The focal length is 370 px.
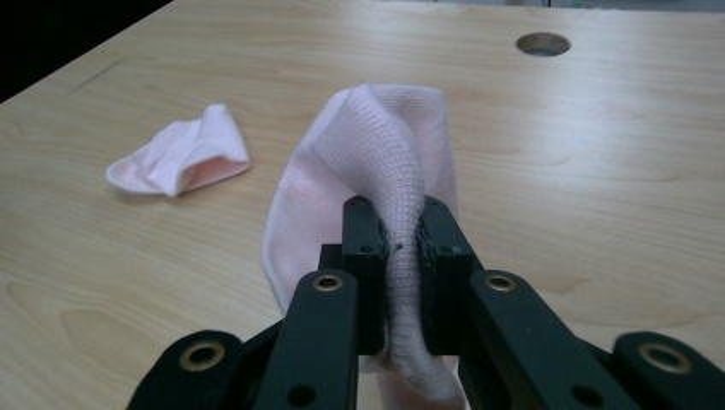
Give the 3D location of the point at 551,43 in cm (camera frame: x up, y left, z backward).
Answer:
(15.9, -18.7, -36.5)

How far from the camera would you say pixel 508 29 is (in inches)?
15.53

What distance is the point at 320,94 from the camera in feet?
1.164

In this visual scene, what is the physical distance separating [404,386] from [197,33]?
1.761 ft

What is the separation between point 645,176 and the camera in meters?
0.242

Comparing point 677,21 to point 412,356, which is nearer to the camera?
point 412,356

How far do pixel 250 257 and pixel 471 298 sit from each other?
19.4cm

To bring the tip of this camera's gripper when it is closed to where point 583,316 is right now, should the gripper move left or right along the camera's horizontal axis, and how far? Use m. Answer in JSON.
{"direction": "right", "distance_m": 0.104}

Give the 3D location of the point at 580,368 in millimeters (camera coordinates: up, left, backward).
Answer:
(-22, -30, -50)

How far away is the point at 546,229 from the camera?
0.738ft

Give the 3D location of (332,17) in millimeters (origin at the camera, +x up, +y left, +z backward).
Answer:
(237, 37, -471)

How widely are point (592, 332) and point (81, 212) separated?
355 mm

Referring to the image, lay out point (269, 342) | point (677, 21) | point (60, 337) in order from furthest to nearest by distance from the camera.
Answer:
point (677, 21) → point (60, 337) → point (269, 342)

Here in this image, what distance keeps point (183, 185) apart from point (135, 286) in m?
0.079

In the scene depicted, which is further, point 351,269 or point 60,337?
point 60,337

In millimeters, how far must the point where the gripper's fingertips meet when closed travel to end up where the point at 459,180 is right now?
161

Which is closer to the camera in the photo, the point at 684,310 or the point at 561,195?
the point at 684,310

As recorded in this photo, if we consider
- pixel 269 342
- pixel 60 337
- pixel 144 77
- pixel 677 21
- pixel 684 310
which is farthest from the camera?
pixel 144 77

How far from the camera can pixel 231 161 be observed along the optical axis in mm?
285

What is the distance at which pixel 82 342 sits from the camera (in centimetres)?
21.5

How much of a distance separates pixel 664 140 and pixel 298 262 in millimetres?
274

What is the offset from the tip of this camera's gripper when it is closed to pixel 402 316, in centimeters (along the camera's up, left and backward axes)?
(-1.9, 0.0, 2.8)

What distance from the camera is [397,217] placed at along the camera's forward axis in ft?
0.292

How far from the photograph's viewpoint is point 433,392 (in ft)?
0.273

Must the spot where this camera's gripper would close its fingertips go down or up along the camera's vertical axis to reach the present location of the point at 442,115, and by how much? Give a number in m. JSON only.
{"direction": "up", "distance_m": 0.032}

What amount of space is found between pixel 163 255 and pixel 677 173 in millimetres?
345

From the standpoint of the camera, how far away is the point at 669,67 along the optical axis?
1.038 ft
